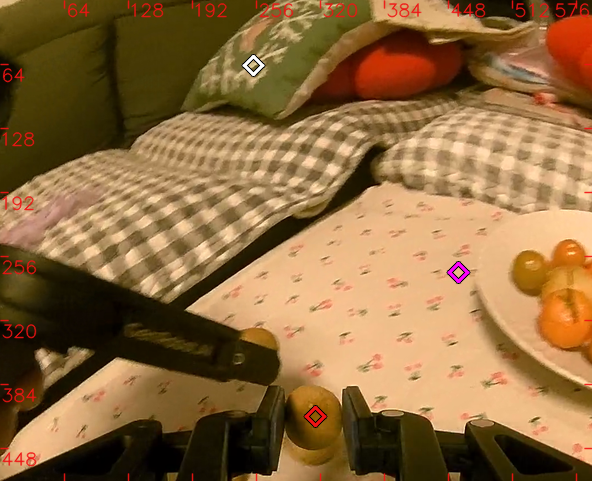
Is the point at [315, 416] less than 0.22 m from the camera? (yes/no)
yes
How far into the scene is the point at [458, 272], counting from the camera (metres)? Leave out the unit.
0.339
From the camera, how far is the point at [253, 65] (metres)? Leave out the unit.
0.561
